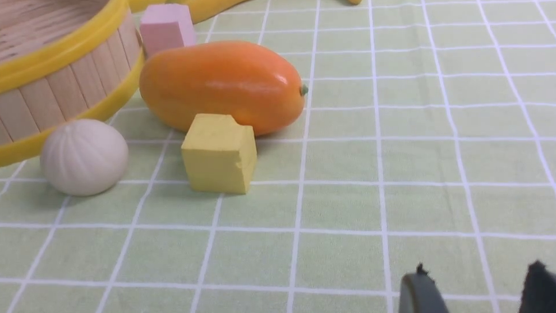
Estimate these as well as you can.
> Give me the range from the camera to the point at [101, 293]. Measure in cm.
27.4 cm.
> Relative to the camera, is the point at [314, 170] farther off than the point at [473, 82]? (yes/no)
No.
> how far between the point at [314, 170] and the point at [101, 293]
Measure in cm.
14.7 cm.
> distance from camera to the point at [403, 29], in cm?
45.6 cm.
